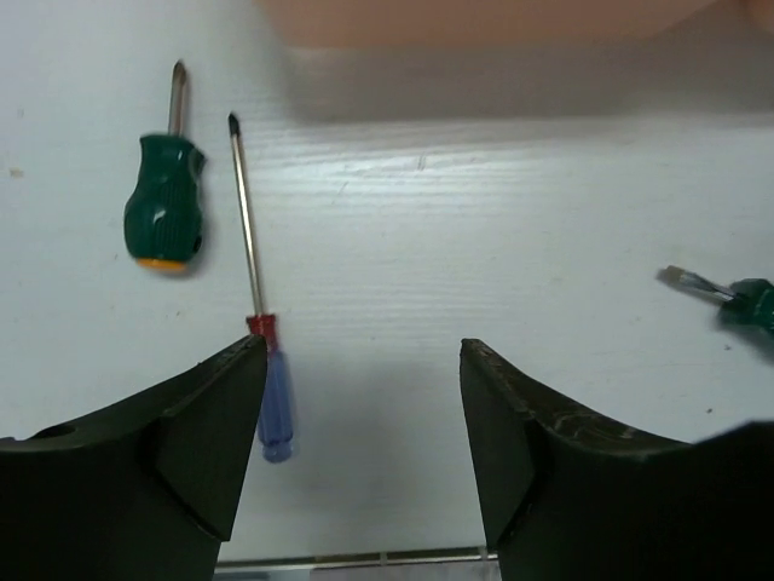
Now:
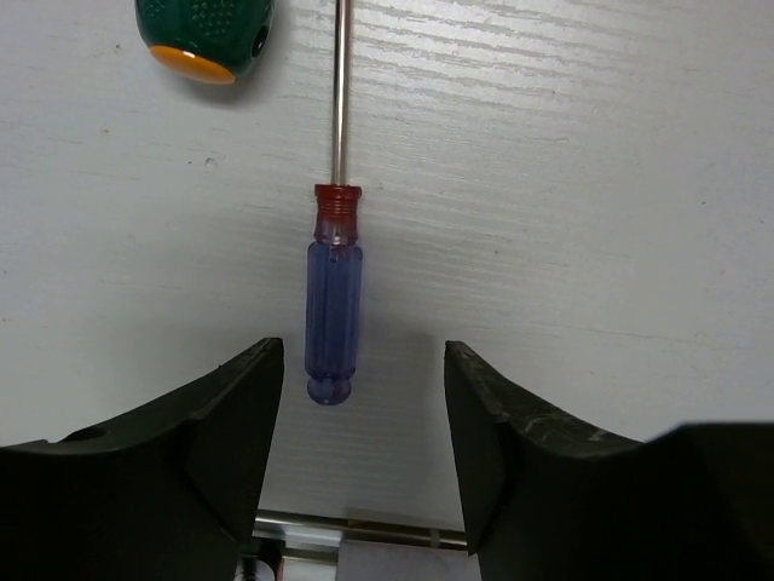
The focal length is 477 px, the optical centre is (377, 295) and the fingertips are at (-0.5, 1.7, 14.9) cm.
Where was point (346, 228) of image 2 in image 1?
[270, 341]
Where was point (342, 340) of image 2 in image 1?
[279, 415]
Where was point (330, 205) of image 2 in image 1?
[257, 328]
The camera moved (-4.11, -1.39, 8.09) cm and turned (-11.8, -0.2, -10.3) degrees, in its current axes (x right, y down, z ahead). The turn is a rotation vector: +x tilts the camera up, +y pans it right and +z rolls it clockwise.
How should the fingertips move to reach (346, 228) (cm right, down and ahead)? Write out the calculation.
Match in image 1: (270, 341)
Lens distortion: small
Corrected for the turn = (270, 341) rotated by (11.8, 0.2, 10.3) degrees = (273, 223)
Shift in x = 273 − 346 = -73 px
Pixels from centre = 273 − 377 = -104 px
Depth = (focal length × move right − pixels from centre × move ahead) ÷ shift = (477 × (-4.11) − (-104) × 8.09) ÷ (-73) = (-1960.47 − (-841.36)) ÷ (-73) = -1119.11 ÷ (-73) = 15.3 cm
Right of the camera = (x − centre x) × depth ÷ focal length = (346 − 377) × 15.3 ÷ 477 = -1.0 cm
Down from the camera = (y − centre y) × depth ÷ focal length = (228 − 295) × 15.3 ÷ 477 = -2.1 cm
Offset = (right, down, depth) − fingertips = (-1.0, -2.1, 15.3) − (-0.5, 1.7, 14.9) = (-0.5, -3.8, 0.4) cm
Between the fingers? no
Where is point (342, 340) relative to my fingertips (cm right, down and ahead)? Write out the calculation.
Match in image 1: (279, 415)
Lens distortion: small
Corrected for the turn = (279, 415) rotated by (11.8, 0.2, 10.3) degrees = (273, 296)
Shift in x = 273 − 342 = -69 px
Pixels from centre = 273 − 377 = -104 px
Depth = (focal length × move right − pixels from centre × move ahead) ÷ shift = (477 × (-4.11) − (-104) × 8.09) ÷ (-69) = (-1960.47 − (-841.36)) ÷ (-69) = -1119.11 ÷ (-69) = 16.2 cm
Right of the camera = (x − centre x) × depth ÷ focal length = (342 − 377) × 16.2 ÷ 477 = -1.2 cm
Down from the camera = (y − centre y) × depth ÷ focal length = (340 − 295) × 16.2 ÷ 477 = 1.5 cm
Offset = (right, down, depth) − fingertips = (-1.2, 1.5, 16.2) − (-0.5, 1.7, 14.9) = (-0.7, -0.2, 1.3) cm
Between the fingers? maybe
